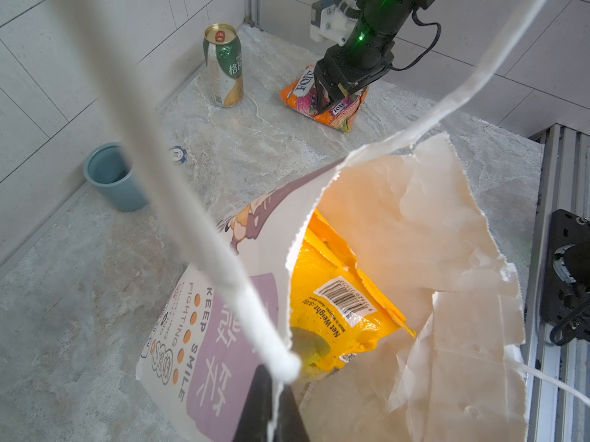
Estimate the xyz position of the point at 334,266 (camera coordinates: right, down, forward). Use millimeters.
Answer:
(26, 31, 177)

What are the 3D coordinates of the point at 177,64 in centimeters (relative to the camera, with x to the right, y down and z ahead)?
(-25.9, -32.0, 52.7)

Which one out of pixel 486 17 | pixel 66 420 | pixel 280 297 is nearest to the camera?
pixel 280 297

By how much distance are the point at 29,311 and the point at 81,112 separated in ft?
0.99

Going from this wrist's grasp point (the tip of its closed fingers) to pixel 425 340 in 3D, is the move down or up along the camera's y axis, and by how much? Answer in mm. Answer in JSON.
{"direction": "down", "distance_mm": 43}

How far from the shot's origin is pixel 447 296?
8.76 inches

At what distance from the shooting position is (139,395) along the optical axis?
28.7 centimetres

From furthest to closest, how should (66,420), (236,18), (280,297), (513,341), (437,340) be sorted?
1. (236,18)
2. (66,420)
3. (437,340)
4. (513,341)
5. (280,297)

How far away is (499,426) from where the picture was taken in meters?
0.17

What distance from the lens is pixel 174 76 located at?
0.53 meters

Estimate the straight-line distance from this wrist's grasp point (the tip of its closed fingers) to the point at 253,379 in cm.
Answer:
1.7

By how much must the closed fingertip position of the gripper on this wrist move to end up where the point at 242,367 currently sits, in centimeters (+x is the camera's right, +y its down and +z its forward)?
(-1.1, 0.2, 0.7)

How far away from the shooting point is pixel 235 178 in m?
0.45

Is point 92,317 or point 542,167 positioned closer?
point 92,317

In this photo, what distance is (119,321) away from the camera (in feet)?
1.04

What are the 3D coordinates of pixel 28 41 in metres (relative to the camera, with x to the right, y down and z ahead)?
(-0.353, -0.224, 0.299)

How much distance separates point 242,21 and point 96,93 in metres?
0.43

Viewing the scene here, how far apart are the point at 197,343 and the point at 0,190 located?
432 millimetres

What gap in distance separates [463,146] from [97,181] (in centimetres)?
68.7

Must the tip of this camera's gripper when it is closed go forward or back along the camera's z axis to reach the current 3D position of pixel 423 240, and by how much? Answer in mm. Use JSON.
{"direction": "forward", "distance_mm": 122}

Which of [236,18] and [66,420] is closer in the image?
[66,420]

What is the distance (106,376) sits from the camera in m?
0.29

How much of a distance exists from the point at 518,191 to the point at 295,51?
55.3cm

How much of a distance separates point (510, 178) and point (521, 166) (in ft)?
0.14

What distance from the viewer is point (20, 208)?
0.34 meters

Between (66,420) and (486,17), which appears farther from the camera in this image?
(486,17)

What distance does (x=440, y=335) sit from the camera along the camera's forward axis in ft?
0.73
